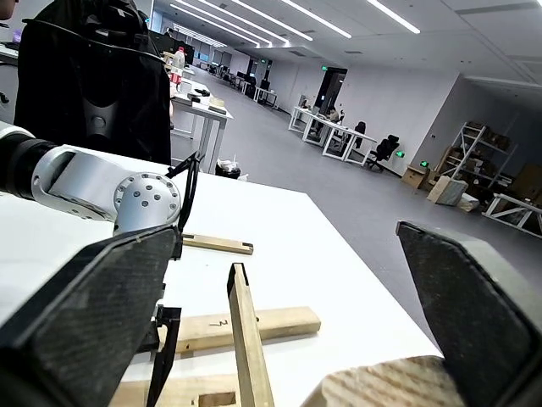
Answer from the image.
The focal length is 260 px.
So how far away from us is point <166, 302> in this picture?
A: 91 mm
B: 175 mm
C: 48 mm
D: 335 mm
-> D
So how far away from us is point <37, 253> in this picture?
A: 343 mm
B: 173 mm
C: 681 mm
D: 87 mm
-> A
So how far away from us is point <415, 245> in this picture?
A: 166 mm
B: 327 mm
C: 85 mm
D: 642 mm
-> C
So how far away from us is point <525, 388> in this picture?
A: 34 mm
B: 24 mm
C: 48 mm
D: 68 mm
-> C
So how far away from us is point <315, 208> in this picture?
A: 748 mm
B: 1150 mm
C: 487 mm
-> A
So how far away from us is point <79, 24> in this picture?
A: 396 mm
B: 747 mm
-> B
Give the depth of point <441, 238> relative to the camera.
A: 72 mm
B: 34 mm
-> A
